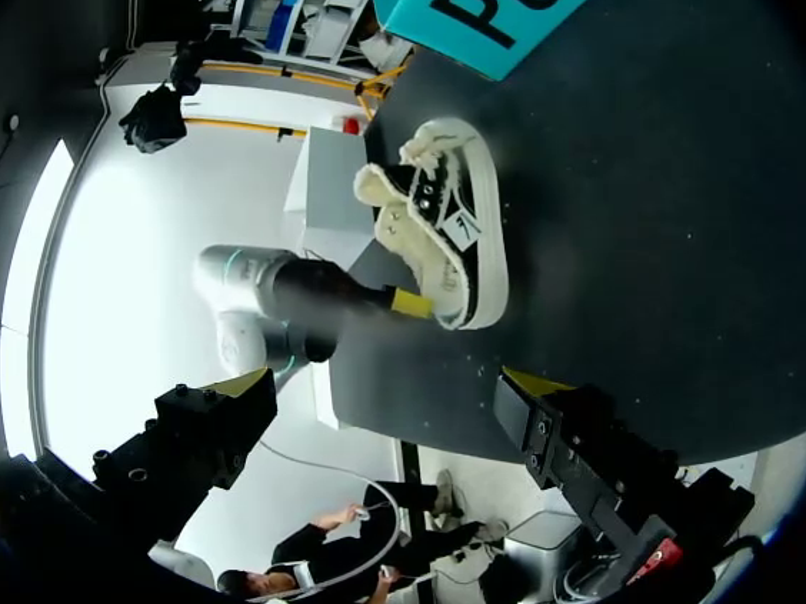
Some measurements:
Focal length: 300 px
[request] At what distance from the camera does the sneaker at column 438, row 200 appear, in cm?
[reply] The sneaker at column 438, row 200 is at a depth of 28.6 centimetres.
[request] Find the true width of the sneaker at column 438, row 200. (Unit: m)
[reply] The real width of the sneaker at column 438, row 200 is roughly 0.124 metres.
